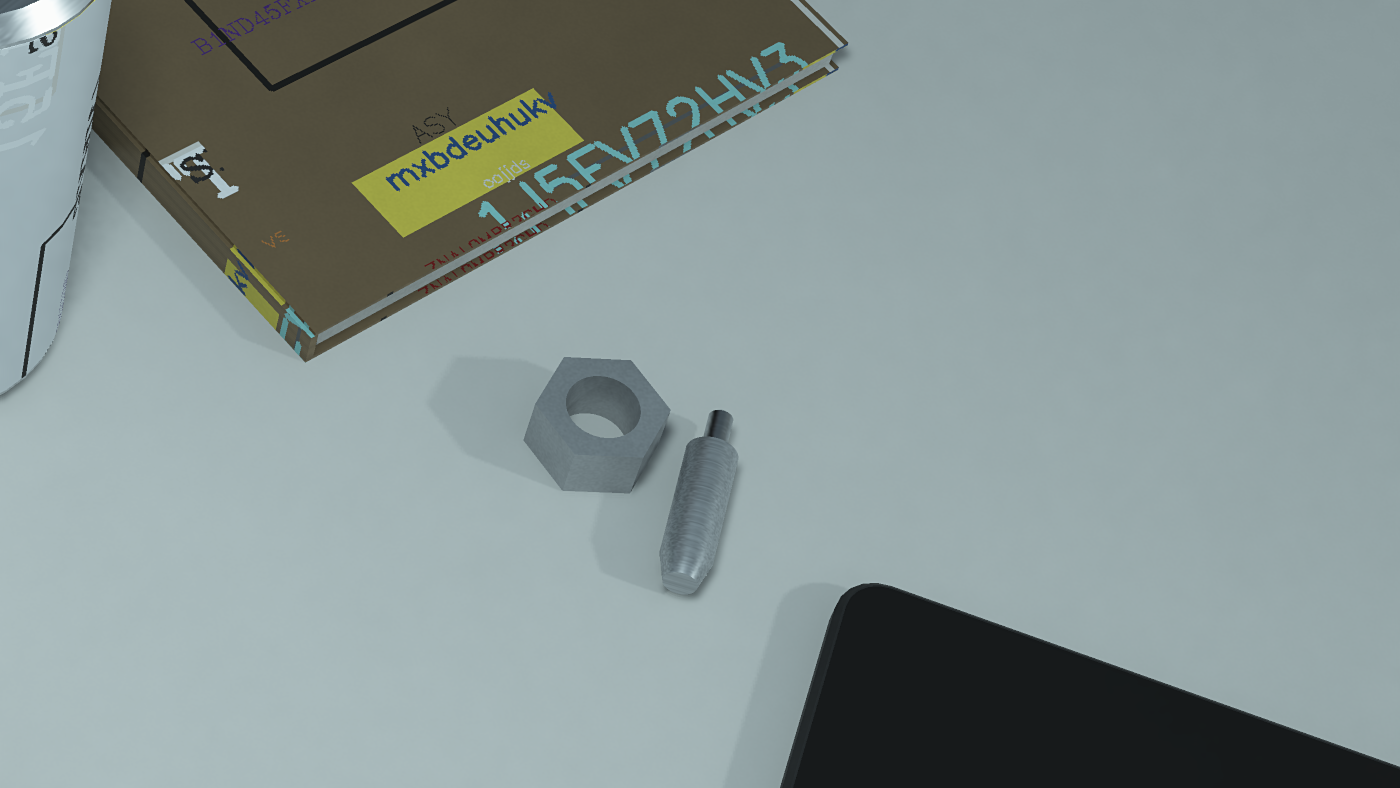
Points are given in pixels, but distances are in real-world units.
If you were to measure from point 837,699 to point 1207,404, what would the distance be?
0.134m

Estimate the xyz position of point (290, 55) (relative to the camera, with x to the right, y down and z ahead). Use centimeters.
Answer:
(-9.2, -7.6, 85.3)

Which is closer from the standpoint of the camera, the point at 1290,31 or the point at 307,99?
the point at 307,99

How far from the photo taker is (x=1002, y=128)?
2.964ft

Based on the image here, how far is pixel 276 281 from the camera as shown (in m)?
0.814

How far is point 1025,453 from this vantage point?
2.774 feet

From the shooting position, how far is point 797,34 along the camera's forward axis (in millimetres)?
893

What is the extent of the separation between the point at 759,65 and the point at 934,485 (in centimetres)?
11.5

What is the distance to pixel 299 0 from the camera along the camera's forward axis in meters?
0.863

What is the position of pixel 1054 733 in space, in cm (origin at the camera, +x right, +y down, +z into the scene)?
(7.4, 7.1, 79.2)

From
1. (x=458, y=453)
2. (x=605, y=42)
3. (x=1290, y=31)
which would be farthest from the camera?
(x=1290, y=31)

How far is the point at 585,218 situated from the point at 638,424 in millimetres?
68

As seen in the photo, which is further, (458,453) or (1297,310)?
(1297,310)

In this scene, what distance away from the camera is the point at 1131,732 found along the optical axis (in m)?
0.796

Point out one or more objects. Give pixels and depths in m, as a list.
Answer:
- plug (699, 506): 0.801 m

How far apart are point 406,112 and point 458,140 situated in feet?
0.044

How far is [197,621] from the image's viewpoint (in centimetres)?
77.0

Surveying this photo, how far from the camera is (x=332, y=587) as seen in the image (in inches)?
30.80
